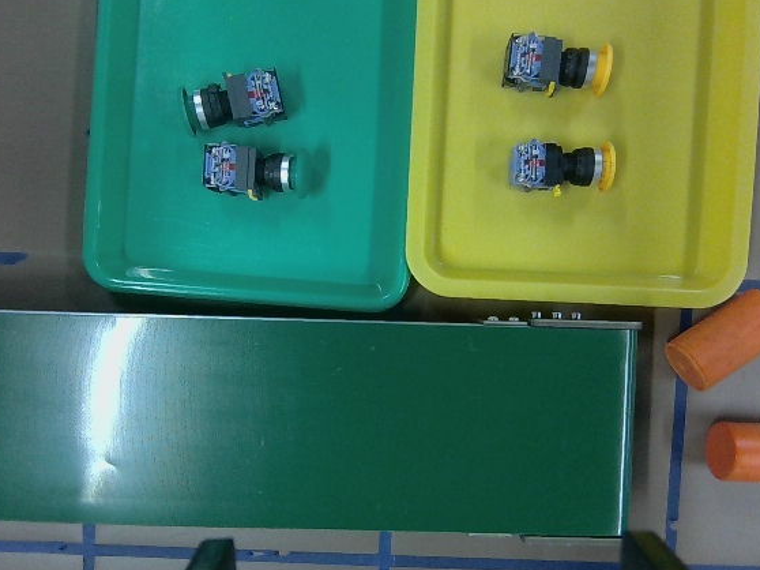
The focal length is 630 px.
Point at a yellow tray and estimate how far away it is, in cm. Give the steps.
Pixel: (702, 198)
Endpoints: (412, 136), (755, 152)
Apparent size = √((755 - 412)² + (152 - 136)²) = 343 px
Physical size ≈ 26.7 cm
Depth = focal length × physical size / apparent size = 630 × 26.7 / 343 = 49.0 cm
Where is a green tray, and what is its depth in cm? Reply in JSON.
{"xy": [347, 227], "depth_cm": 51.3}
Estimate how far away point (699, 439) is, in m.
0.531
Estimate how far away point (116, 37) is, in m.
0.489
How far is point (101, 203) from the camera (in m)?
0.491
